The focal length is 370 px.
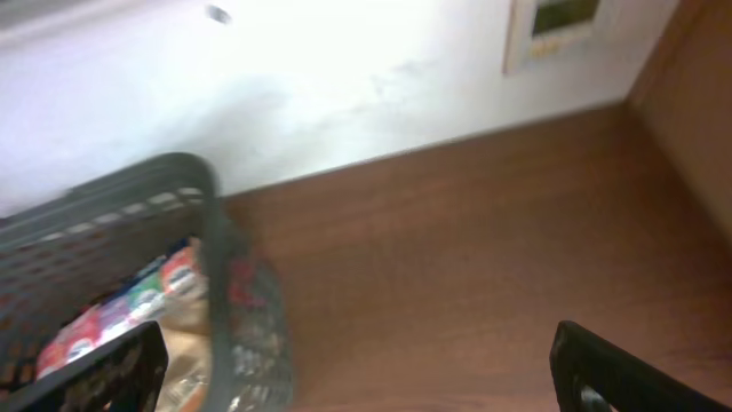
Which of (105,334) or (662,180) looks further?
(662,180)

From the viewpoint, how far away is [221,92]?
1.659 ft

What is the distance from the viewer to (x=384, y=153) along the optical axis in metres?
0.676

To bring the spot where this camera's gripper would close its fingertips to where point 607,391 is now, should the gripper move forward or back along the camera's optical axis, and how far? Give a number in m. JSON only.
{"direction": "back", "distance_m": 0.022}

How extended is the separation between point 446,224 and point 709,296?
1.137ft

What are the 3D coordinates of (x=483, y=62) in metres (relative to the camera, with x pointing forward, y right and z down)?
(0.528, 0.172, -0.203)

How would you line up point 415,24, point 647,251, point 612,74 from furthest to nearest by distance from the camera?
point 612,74 → point 647,251 → point 415,24

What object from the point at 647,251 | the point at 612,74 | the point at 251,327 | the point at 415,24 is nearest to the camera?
the point at 251,327

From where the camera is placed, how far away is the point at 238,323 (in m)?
0.376

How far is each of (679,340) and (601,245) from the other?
0.142 meters

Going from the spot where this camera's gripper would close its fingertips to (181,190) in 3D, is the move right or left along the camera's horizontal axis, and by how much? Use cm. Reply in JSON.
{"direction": "left", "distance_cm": 21.2}

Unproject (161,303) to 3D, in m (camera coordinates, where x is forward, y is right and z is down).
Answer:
(0.453, -0.247, 0.122)

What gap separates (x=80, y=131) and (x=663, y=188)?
86.3 cm

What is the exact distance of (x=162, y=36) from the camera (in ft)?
1.390

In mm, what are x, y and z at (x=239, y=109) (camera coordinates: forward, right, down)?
(537, -178, -138)

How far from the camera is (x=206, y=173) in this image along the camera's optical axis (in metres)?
0.385

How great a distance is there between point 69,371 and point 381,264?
0.531m

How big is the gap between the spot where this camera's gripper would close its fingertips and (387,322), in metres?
0.472

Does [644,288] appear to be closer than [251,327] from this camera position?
No

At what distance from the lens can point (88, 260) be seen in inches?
19.72

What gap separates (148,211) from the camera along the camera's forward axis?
0.472 m

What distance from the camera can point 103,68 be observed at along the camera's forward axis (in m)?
0.449

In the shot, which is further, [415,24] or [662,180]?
[662,180]

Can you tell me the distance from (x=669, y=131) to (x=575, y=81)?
0.158 metres

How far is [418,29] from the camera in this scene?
46.6 cm

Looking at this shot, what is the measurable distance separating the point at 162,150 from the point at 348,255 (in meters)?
0.339

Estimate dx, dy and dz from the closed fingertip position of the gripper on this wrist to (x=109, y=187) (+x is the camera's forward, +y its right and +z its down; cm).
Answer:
(31.3, -28.0, -5.4)
